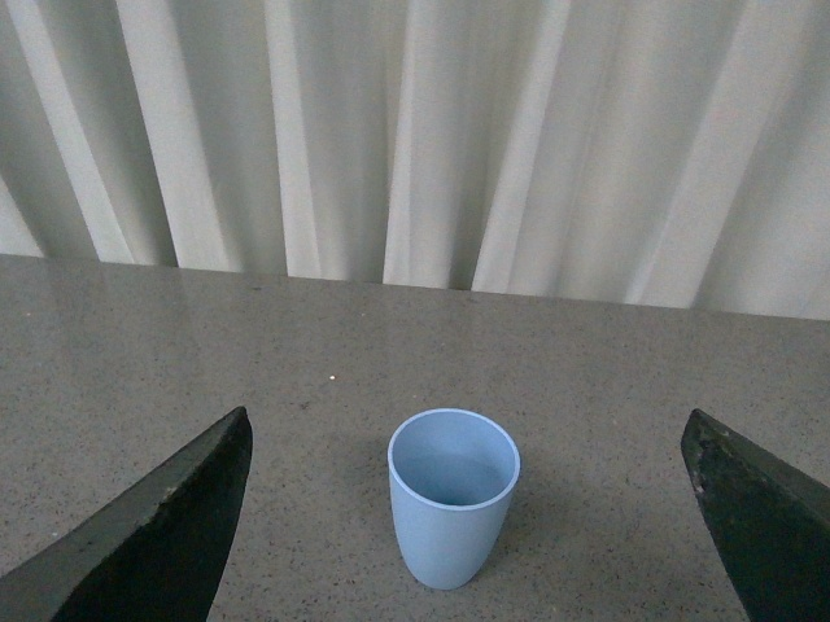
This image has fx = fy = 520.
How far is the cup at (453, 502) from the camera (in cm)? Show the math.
True span ≈ 11.6 cm
Edges: (453, 408), (453, 587)
Apparent span = 587 - 408 = 179 px
Depth = focal length · true span / apparent span = 520 · 11.6 / 179 = 33.7 cm
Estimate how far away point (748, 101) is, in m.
0.509
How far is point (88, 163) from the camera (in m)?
0.628
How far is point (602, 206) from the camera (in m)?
0.610
